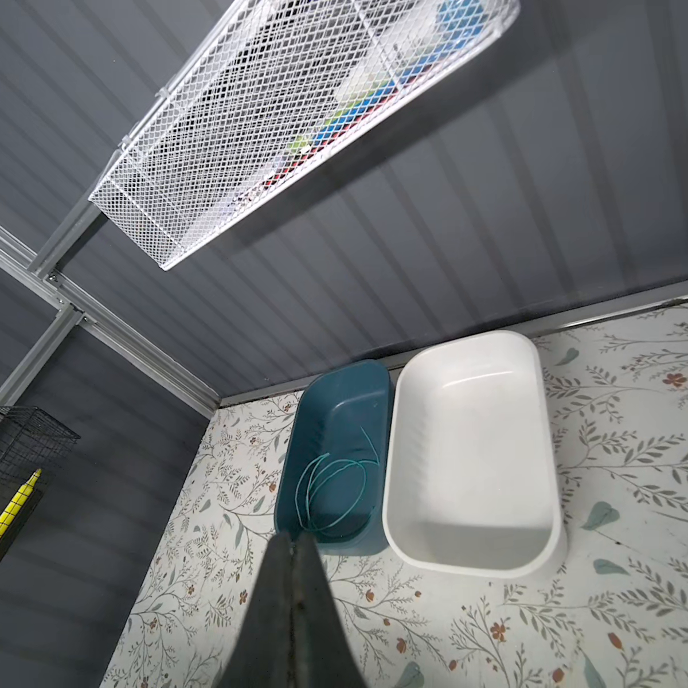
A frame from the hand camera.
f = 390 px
To reach the white bin @ <472, 509>, the hand has to go right.
The camera depth at the white bin @ <472, 509> is 414 millimeters.
